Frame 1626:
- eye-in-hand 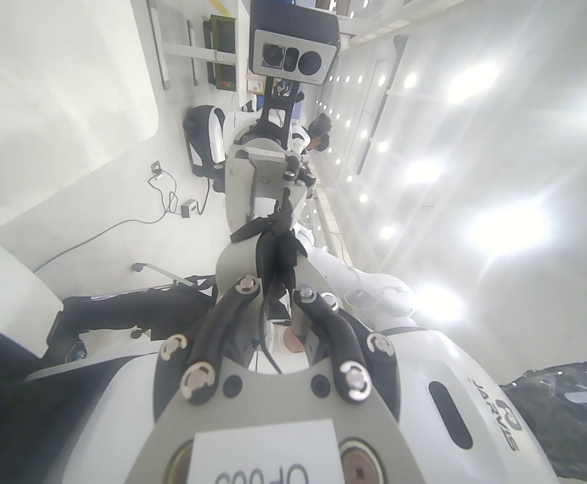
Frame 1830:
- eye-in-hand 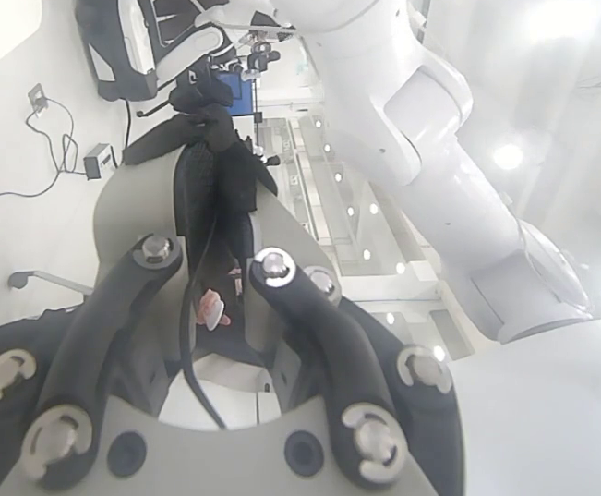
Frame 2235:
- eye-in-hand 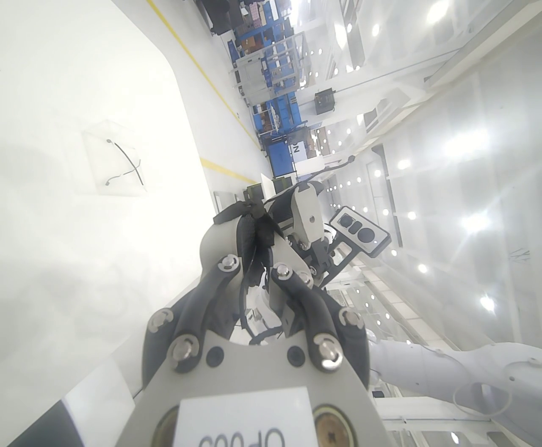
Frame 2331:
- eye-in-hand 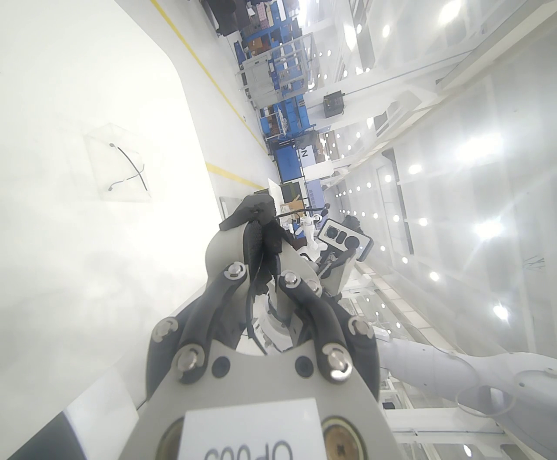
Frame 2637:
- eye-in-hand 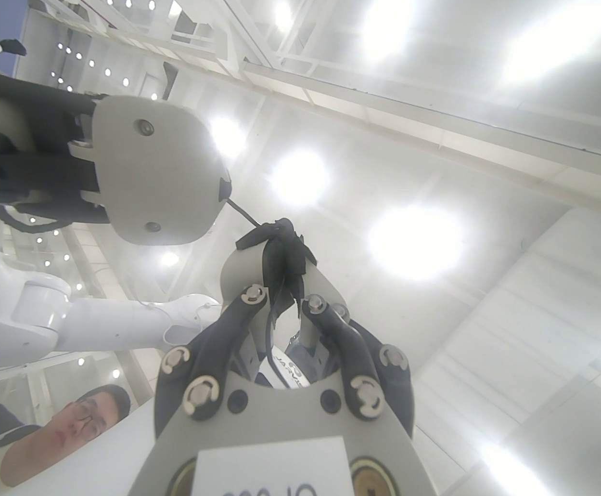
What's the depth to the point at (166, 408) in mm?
61 mm
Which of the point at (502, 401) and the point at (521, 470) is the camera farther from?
the point at (502, 401)
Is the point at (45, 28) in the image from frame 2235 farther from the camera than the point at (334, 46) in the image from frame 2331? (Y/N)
N
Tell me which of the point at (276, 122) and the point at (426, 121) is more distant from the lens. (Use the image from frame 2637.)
the point at (276, 122)
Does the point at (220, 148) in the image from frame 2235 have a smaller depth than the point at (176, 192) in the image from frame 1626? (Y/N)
N
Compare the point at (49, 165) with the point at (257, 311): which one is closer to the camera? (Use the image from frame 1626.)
the point at (257, 311)
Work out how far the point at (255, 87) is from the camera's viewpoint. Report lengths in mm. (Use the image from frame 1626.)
1827 mm
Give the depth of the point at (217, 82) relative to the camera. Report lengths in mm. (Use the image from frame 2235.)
3262 mm
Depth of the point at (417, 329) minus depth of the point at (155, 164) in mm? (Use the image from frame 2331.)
4786 mm
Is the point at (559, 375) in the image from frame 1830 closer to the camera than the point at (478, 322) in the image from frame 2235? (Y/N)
Y
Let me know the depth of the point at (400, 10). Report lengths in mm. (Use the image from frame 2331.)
4125 mm
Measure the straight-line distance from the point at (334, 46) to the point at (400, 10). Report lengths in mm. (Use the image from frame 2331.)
1412 mm
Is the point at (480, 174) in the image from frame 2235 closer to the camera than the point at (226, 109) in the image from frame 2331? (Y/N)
N
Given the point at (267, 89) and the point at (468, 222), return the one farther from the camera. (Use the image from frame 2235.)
the point at (267, 89)
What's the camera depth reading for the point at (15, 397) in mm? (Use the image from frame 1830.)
70 mm
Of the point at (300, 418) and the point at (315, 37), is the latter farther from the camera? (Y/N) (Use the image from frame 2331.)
Y
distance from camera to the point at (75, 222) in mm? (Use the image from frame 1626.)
976 mm
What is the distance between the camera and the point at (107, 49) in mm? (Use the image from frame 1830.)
1941 mm
